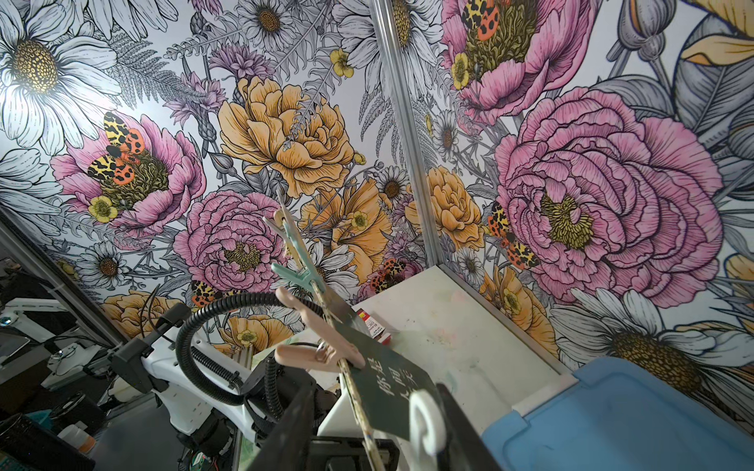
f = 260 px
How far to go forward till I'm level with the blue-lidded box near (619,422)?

12.8 cm

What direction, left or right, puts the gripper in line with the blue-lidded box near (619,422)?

right

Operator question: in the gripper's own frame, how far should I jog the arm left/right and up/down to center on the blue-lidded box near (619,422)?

28.9 cm to the right, then 22.1 cm down

